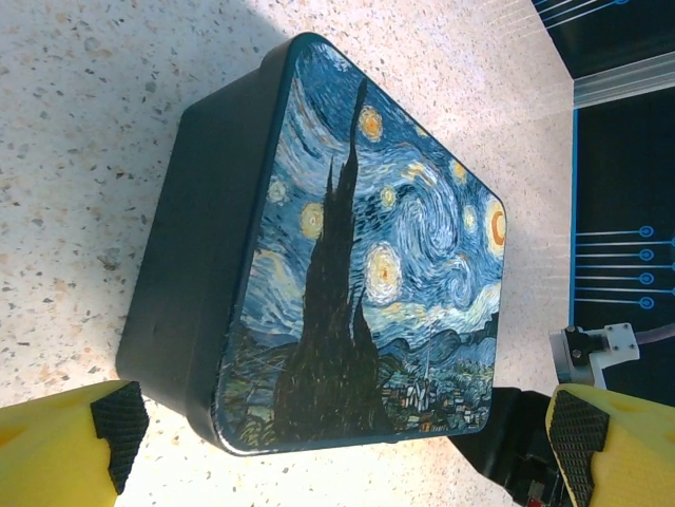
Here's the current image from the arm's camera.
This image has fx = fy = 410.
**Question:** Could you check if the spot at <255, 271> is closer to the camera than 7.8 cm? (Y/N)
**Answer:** N.

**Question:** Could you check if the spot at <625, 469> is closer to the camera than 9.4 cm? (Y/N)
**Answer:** Y.

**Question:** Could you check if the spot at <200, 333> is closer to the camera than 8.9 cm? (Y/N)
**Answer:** N.

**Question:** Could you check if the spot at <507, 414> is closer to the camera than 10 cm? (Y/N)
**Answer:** N.

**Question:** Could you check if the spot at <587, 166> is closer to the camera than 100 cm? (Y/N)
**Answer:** Y.

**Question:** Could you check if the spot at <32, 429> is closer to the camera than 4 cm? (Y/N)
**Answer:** N.

